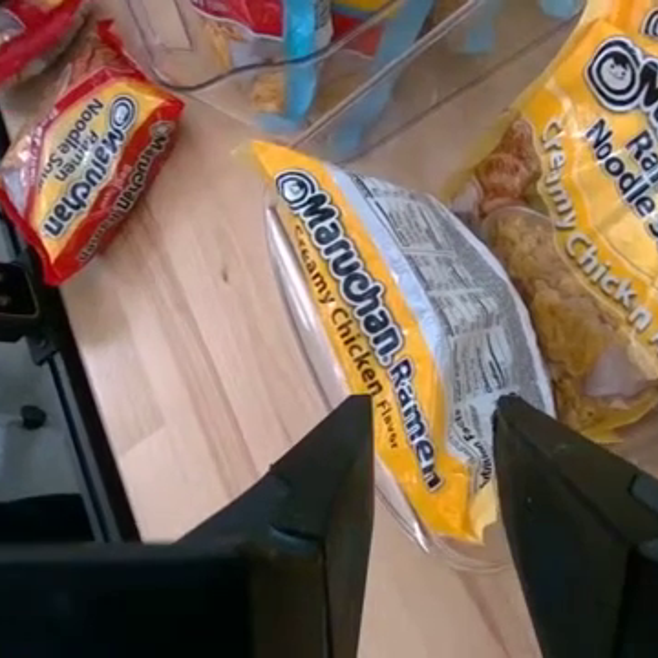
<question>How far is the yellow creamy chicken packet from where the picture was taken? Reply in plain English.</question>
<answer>From the lens, the yellow creamy chicken packet is about 175 millimetres away.</answer>
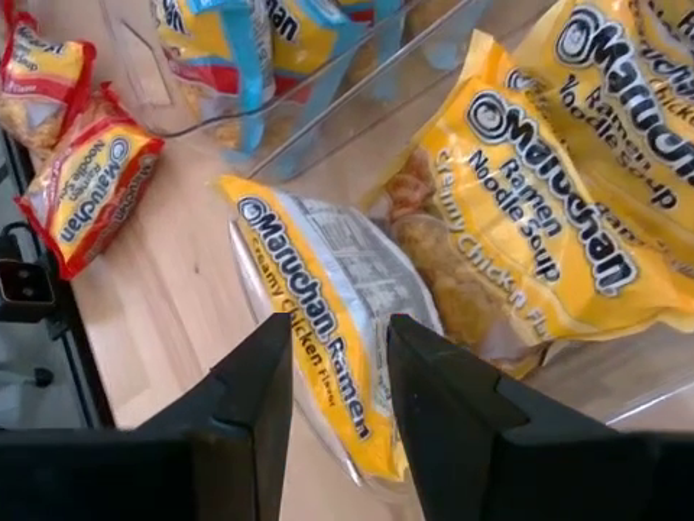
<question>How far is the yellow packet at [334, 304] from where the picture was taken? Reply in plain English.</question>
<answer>From the lens, the yellow packet at [334, 304] is about 184 millimetres away.</answer>
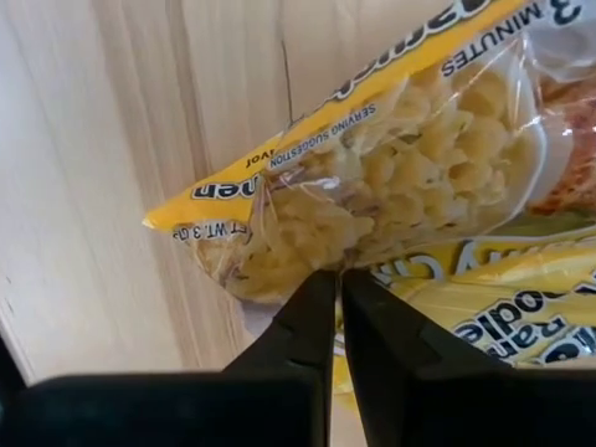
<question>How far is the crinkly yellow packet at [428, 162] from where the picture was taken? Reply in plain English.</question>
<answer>From the lens, the crinkly yellow packet at [428, 162] is about 96 millimetres away.</answer>
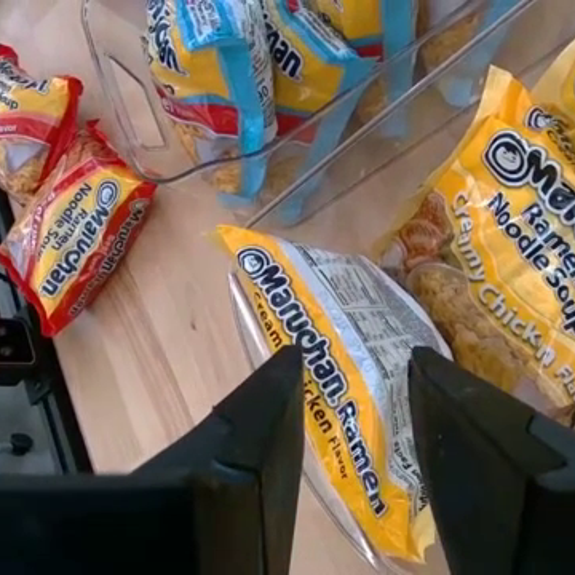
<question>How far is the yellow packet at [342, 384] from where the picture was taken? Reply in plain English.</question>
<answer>From the lens, the yellow packet at [342, 384] is about 184 millimetres away.</answer>
